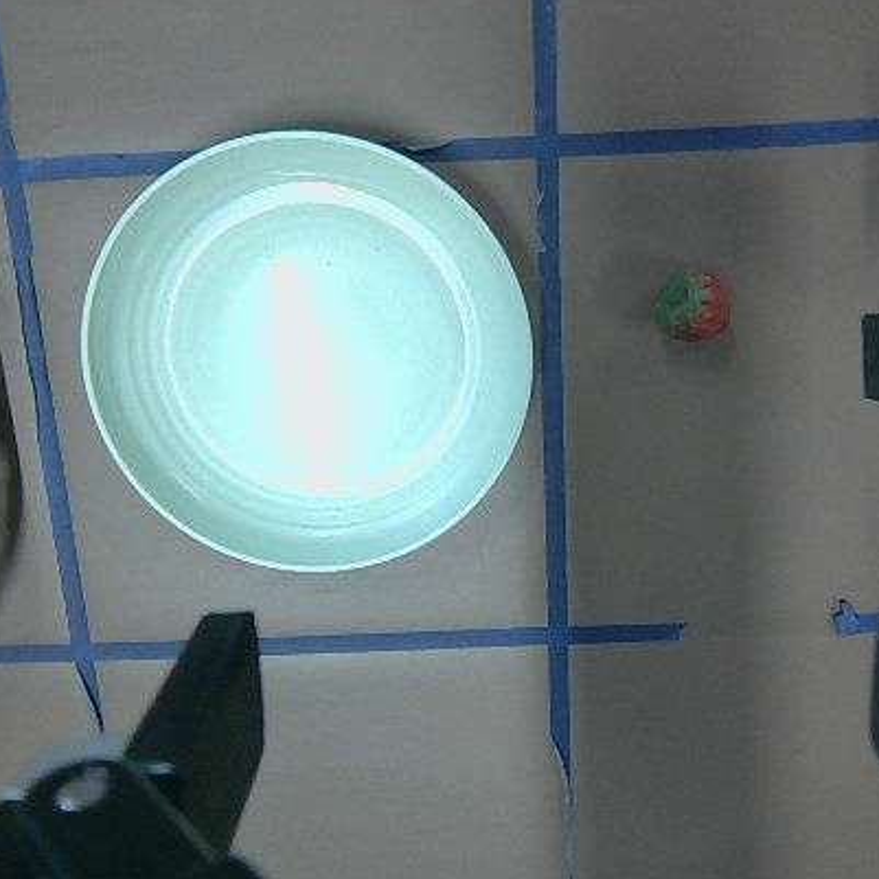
### As pictured, are the gripper fingers to the left or the right of the plate at x=310, y=334?
Right

### Does a forward move of 40 cm leave the gripper's fingertips short of the plate at x=310, y=334? Reply YES or NO.
NO

